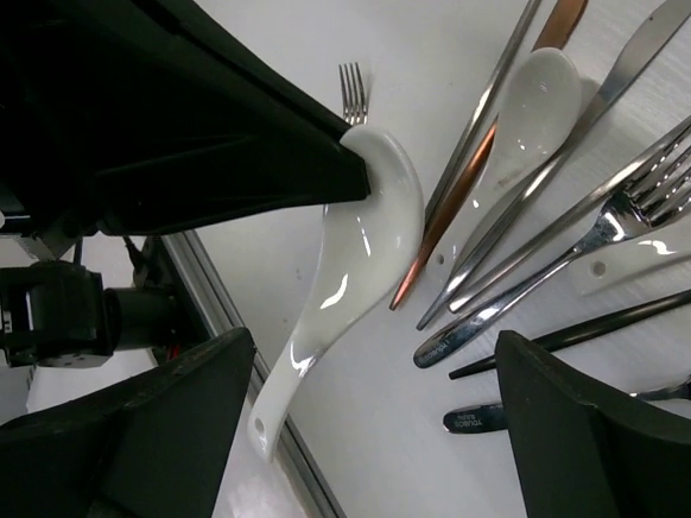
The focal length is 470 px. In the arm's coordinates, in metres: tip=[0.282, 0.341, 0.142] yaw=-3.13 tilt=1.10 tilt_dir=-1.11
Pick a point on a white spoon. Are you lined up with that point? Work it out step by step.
White spoon: at (368, 222)
Spot straight below the gripper: (532, 326)
Offset right in the image: about -0.001 m
Offset up in the image: about 0.037 m
Image right, in the arm's axes = (cos(yaw), sin(yaw)) = (cos(-3.13), sin(-3.13)) = (-1.000, -0.012)
Image up, in the arm's axes = (-sin(yaw), cos(yaw)) = (0.012, -1.000)
Move = offset right * image right + offset up * image up = -0.001 * (-1.000, -0.012) + 0.037 * (0.012, -1.000) = (0.001, -0.037) m
Goal = tip + move = (0.282, 0.341) + (0.001, -0.037) = (0.283, 0.304) m
Length of the move = sqrt(0.001^2 + (-0.037)^2) = 0.037 m
Lined up (within 0.02 m)? 0.037 >= 0.02, so no
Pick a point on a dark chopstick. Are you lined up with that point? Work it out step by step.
Dark chopstick: at (641, 315)
Spot straight below the gripper: (532, 326)
Offset right in the image: about 0.052 m
Offset up in the image: about 0.006 m
Image right, in the arm's axes = (cos(yaw), sin(yaw)) = (cos(-3.13), sin(-3.13)) = (-1.000, -0.012)
Image up, in the arm's axes = (-sin(yaw), cos(yaw)) = (0.012, -1.000)
Move = offset right * image right + offset up * image up = 0.052 * (-1.000, -0.012) + 0.006 * (0.012, -1.000) = (-0.052, -0.007) m
Goal = tip + move = (0.282, 0.341) + (-0.052, -0.007) = (0.230, 0.334) m
Length of the move = sqrt((-0.052)^2 + (-0.007)^2) = 0.052 m
Lined up (within 0.02 m)? 0.052 >= 0.02, so no
